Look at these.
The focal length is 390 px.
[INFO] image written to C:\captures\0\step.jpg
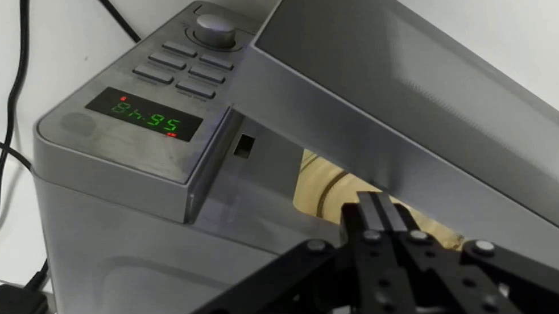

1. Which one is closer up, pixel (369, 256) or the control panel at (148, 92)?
Pixel (369, 256)
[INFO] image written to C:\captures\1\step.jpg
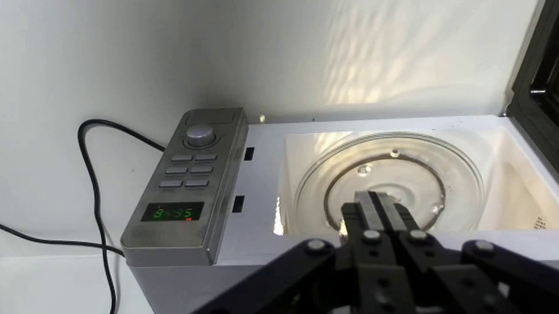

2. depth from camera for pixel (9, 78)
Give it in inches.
21.3in
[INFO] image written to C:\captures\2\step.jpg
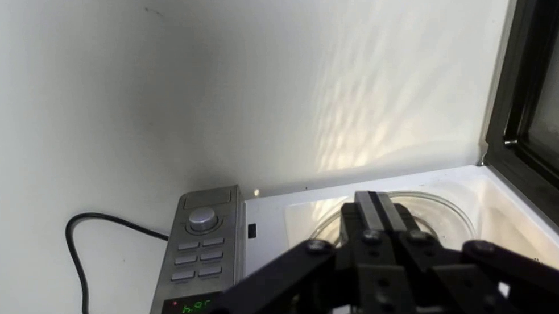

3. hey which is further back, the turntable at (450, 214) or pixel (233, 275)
The turntable at (450, 214)
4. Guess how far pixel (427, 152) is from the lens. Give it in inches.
21.3in
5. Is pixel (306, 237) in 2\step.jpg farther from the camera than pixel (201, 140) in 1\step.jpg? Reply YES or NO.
YES
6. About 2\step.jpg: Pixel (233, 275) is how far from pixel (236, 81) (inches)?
9.0in
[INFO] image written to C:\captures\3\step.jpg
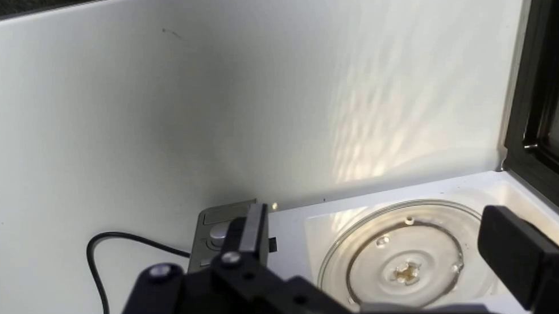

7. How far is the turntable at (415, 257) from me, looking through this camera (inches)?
21.8in
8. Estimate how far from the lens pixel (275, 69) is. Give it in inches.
18.3in
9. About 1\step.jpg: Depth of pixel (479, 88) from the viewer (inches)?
19.7in
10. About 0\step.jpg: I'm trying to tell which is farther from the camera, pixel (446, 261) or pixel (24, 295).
Pixel (24, 295)
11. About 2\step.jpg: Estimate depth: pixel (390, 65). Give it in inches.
18.8in
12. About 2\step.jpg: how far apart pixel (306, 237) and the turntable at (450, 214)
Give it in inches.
8.1in
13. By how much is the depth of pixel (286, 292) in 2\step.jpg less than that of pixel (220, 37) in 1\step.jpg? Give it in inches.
15.2in
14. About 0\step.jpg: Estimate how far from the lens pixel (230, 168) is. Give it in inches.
9.4in
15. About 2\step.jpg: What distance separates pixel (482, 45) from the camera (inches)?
18.7in
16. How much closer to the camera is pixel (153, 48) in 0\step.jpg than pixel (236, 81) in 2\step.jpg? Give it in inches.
8.0in
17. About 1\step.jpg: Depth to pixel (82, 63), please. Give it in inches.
20.5in
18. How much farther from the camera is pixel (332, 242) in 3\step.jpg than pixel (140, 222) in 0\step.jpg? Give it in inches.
13.0in
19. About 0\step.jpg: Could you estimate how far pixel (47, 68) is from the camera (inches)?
18.3in
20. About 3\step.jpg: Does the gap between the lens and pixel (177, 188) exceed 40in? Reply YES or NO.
NO
